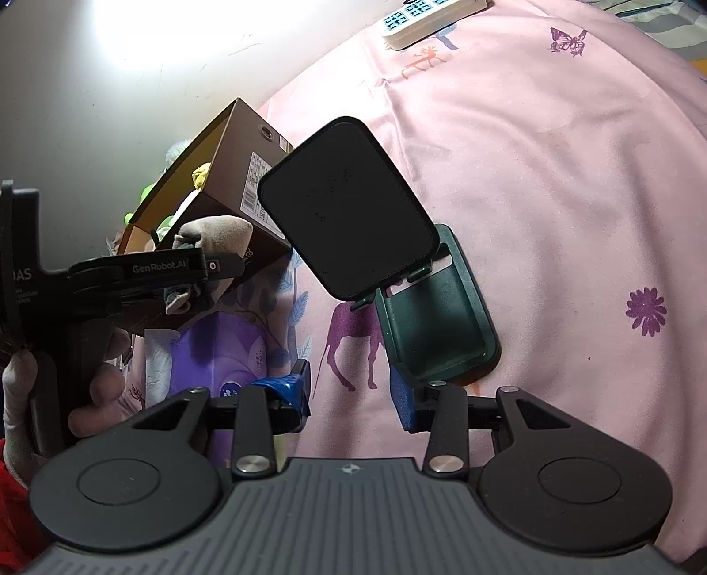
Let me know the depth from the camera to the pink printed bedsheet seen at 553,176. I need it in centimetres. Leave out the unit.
18.8
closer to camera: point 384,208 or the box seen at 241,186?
point 384,208
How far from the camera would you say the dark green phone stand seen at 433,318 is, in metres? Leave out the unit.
0.207
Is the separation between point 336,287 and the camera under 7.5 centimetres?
no
